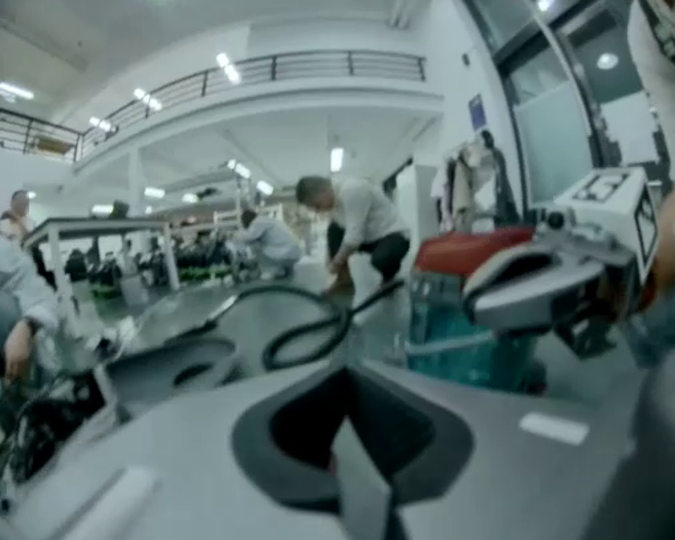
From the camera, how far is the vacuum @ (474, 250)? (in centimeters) 29 cm
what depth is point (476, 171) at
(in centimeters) 194 cm
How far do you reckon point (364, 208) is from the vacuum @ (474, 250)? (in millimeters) 850 mm
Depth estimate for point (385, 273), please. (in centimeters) 110 cm
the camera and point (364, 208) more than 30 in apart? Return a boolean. true
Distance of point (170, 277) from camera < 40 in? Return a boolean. false
